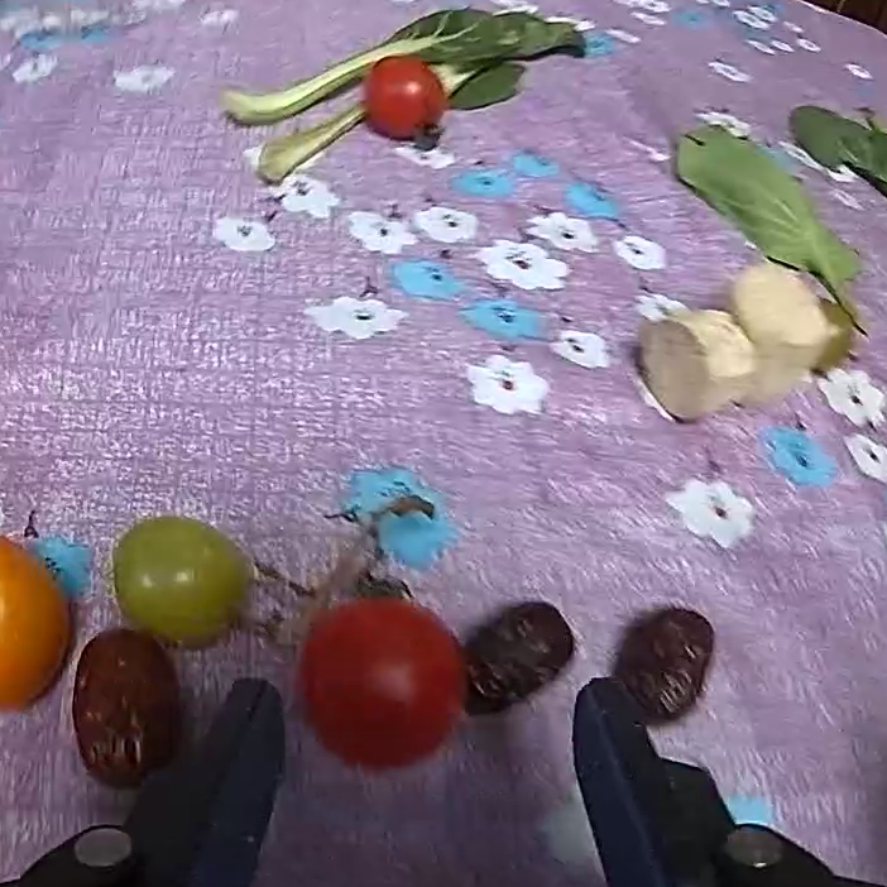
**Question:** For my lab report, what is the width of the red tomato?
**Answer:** It's about 32 millimetres across.

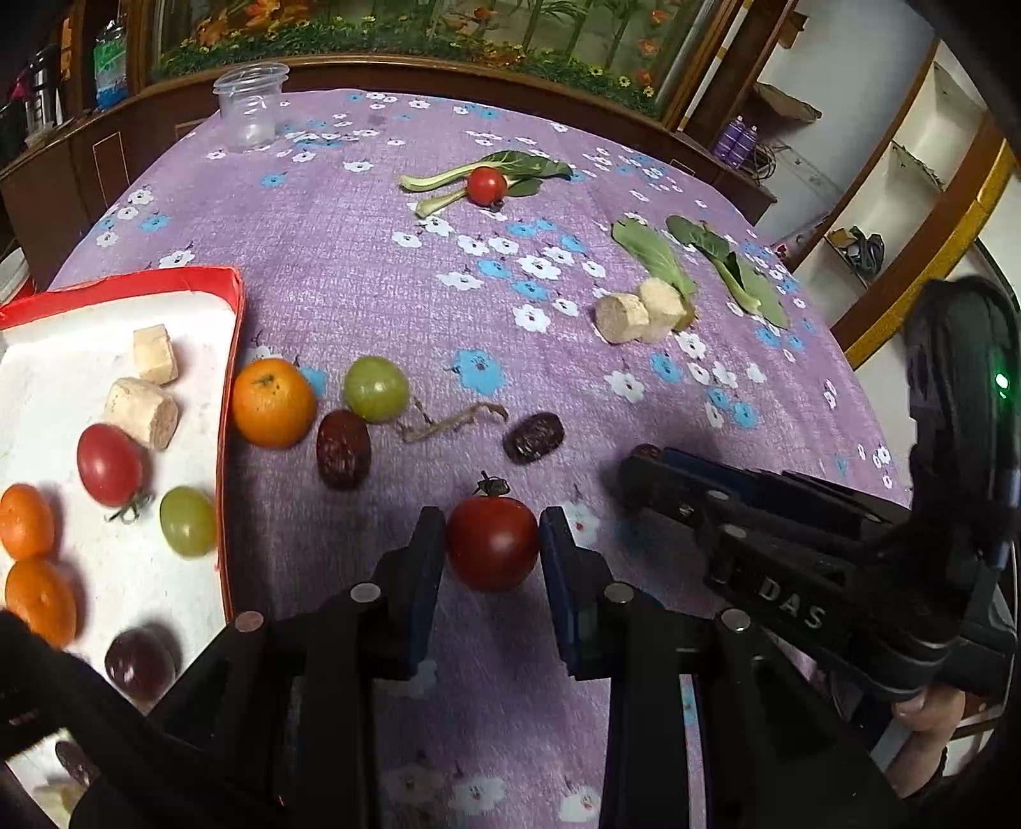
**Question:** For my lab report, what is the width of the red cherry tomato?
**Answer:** It's about 32 millimetres across.

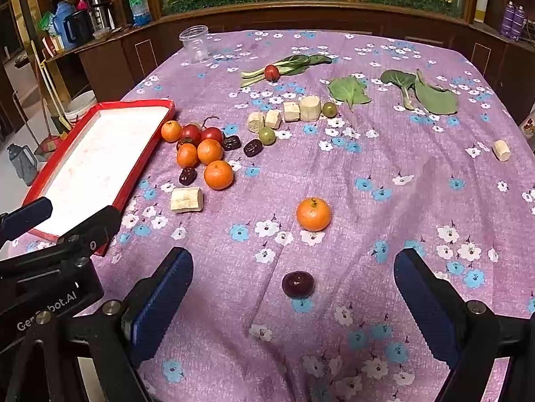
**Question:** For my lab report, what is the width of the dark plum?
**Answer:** It's about 30 millimetres across.

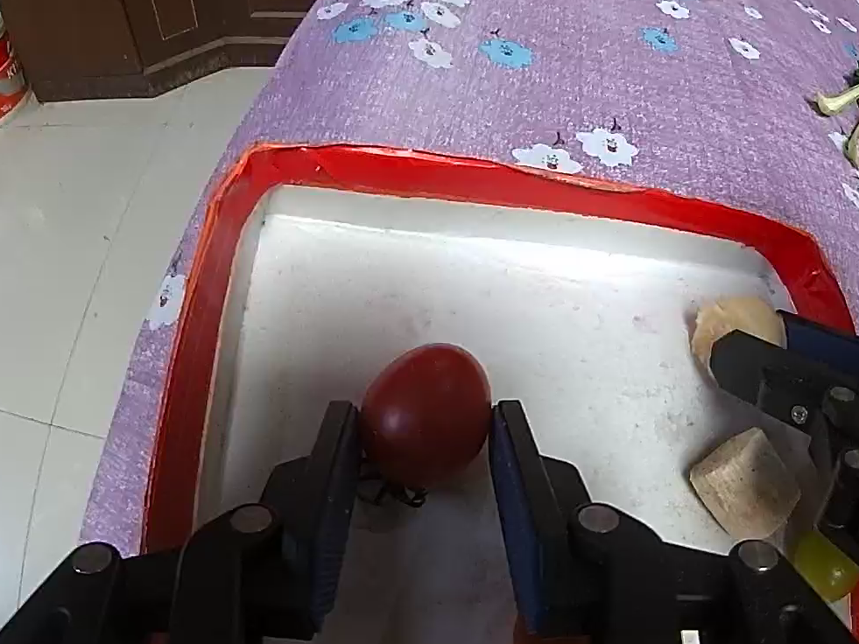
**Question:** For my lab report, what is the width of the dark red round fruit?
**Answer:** It's about 28 millimetres across.

